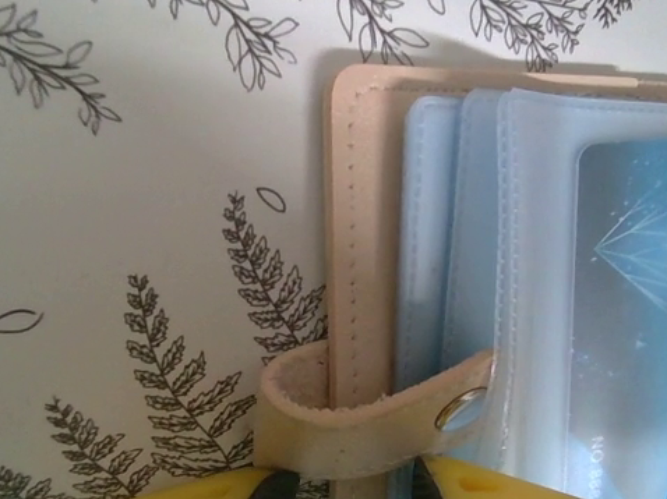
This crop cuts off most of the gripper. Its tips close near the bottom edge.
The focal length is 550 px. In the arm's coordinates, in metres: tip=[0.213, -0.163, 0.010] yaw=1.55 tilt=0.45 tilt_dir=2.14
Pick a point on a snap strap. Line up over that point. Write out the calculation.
Snap strap: at (364, 421)
Going straight down, the gripper lands at: (344, 481)
Gap right in the picture ≈ 0.000 m
Gap up in the picture ≈ 0.016 m
Picture right, in the arm's axes = (cos(yaw), sin(yaw)) = (cos(1.55), sin(1.55)) = (0.021, 1.000)
Picture up, in the arm's axes = (-sin(yaw), cos(yaw)) = (-1.000, 0.021)
Move = gap right · picture right + gap up · picture up = 0.000 · (0.021, 1.000) + 0.016 · (-1.000, 0.021) = (-0.016, 0.000) m
Goal = tip + move = (0.213, -0.163) + (-0.016, 0.000) = (0.197, -0.163) m
Length of the move = √((-0.016)² + 0.000²) = 0.016 m
Lined up already (within 0.02 m)? 0.016 < 0.02, so yes
